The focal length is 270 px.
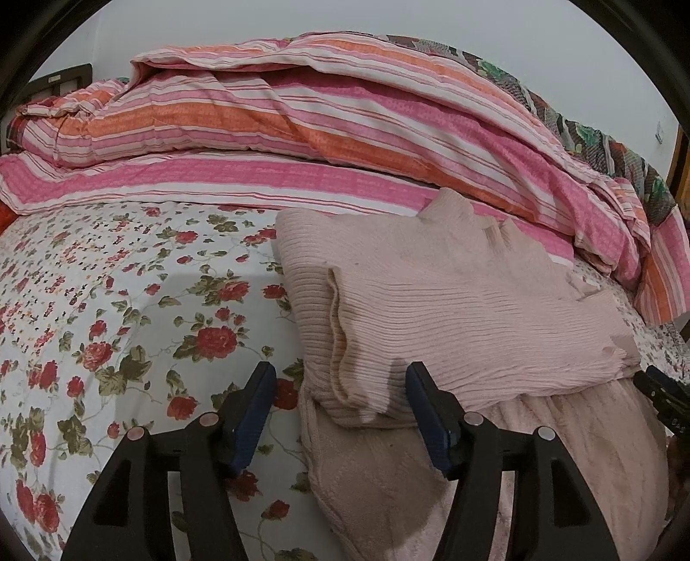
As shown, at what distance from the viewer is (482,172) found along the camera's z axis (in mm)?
280

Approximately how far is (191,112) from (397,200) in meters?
0.284

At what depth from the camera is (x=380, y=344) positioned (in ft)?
0.365

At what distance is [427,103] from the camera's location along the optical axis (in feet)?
0.781

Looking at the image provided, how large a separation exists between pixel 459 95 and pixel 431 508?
0.375m

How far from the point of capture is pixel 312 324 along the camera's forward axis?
120 mm

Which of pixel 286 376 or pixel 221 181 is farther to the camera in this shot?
pixel 221 181

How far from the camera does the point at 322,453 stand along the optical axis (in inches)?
3.61

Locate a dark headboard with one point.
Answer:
[65, 80]

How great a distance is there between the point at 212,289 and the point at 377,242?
11.8 cm

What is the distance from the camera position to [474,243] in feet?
0.785

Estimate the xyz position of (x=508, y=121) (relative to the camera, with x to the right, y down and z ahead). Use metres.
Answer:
(0.217, -0.231, 0.232)

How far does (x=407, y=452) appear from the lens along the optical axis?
0.314ft

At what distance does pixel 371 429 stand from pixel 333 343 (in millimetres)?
40

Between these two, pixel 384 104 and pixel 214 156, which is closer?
pixel 384 104

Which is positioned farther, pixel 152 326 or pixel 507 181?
pixel 507 181

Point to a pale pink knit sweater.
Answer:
(466,302)

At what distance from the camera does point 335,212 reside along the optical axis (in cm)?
24.5

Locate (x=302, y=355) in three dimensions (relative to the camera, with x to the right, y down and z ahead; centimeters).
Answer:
(-1.9, 2.8, 12.9)
